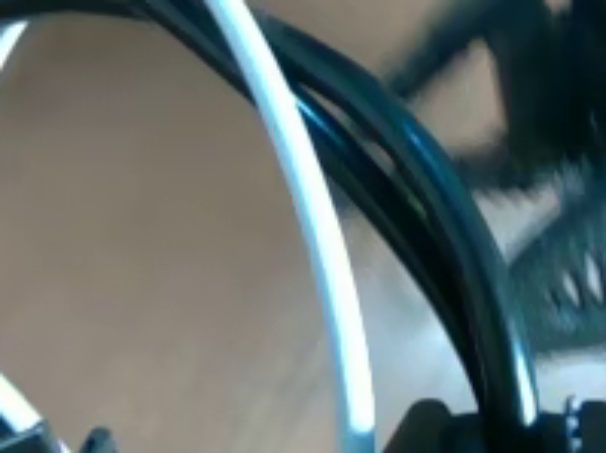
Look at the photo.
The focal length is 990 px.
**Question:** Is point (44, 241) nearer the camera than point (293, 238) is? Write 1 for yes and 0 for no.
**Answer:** 1

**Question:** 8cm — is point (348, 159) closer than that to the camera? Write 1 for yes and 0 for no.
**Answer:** 0

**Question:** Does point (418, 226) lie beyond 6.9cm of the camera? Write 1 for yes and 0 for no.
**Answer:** 1

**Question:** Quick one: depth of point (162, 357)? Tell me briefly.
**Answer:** Roughly 39.8cm from the viewpoint.

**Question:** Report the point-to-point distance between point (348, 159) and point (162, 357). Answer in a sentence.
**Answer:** I get 30.4cm.

